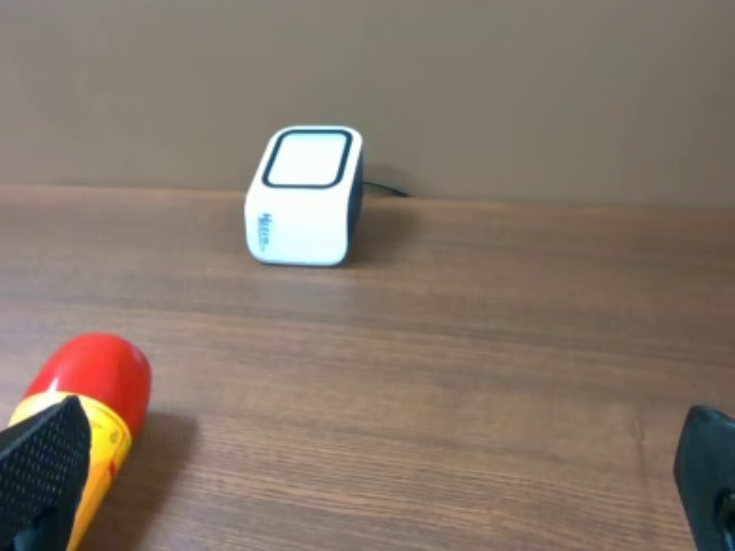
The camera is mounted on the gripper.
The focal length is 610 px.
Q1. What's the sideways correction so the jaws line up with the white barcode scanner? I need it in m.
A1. left by 0.068 metres

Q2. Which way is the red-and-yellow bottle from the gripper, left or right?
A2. left

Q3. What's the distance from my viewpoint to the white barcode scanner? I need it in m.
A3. 0.522 metres

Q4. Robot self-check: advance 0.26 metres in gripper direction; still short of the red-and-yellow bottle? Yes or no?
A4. no

